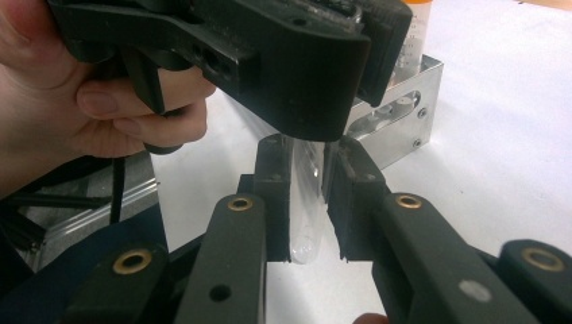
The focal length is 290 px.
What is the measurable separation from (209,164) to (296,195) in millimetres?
220

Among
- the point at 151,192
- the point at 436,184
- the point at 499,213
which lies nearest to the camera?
the point at 499,213

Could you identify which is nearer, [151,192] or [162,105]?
[162,105]

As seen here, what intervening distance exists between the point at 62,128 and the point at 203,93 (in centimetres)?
7.9

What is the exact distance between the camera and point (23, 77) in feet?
0.38

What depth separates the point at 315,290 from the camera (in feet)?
0.61

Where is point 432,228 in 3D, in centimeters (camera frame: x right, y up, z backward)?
(3.2, -1.5, -6.4)

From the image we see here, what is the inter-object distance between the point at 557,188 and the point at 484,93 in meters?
0.11

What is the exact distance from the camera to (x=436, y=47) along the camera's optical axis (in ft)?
1.13

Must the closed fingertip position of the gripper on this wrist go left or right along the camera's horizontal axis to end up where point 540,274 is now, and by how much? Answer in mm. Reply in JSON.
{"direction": "right", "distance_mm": 38}

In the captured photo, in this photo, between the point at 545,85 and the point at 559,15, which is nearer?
the point at 545,85

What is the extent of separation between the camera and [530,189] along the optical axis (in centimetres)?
19.9

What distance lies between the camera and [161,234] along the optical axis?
1.001 feet

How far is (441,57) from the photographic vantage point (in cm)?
32.8

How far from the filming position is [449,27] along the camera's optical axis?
36.8cm

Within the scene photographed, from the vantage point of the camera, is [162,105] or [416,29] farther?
[416,29]

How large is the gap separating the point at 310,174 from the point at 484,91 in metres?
0.27

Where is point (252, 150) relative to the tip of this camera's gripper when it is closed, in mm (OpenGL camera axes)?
(-41, 18, -179)

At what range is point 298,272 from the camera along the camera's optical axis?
0.20m

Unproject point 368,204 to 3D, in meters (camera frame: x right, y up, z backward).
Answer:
(0.022, -0.011, -0.078)

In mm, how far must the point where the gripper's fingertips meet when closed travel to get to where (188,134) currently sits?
77

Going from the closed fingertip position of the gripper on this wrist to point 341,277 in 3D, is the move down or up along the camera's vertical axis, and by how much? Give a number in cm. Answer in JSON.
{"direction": "down", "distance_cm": 6.7}

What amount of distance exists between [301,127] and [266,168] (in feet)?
0.08

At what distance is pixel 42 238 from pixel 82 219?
151mm

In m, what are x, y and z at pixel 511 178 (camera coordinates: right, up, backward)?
(0.162, -0.012, -0.208)

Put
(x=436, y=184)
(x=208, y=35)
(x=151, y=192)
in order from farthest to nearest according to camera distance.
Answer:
(x=151, y=192)
(x=436, y=184)
(x=208, y=35)

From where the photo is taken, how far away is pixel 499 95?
0.877 ft
